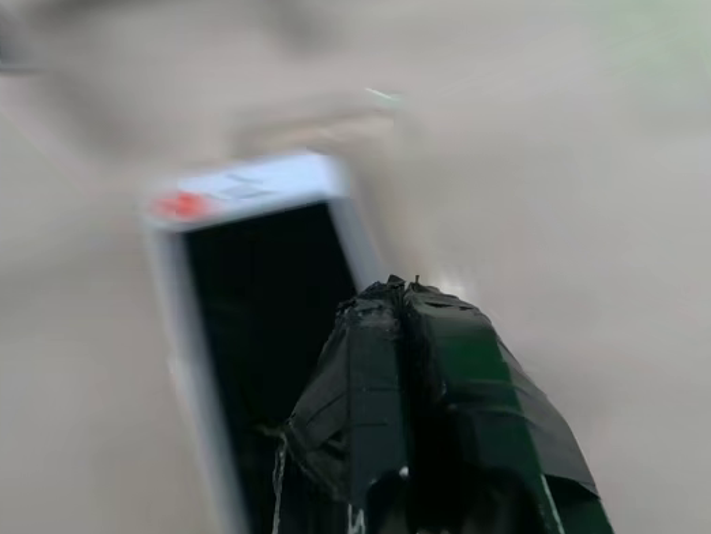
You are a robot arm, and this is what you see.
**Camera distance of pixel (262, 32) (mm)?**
Roughly 175 millimeters.

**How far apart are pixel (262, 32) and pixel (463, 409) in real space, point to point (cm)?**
Roughly 15.4 centimeters.

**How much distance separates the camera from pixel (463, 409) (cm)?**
Roughly 6.1 centimeters.

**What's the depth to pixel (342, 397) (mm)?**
Roughly 63 millimeters.

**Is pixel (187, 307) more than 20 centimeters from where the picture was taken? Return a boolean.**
False

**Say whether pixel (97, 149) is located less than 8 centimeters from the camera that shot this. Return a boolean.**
False

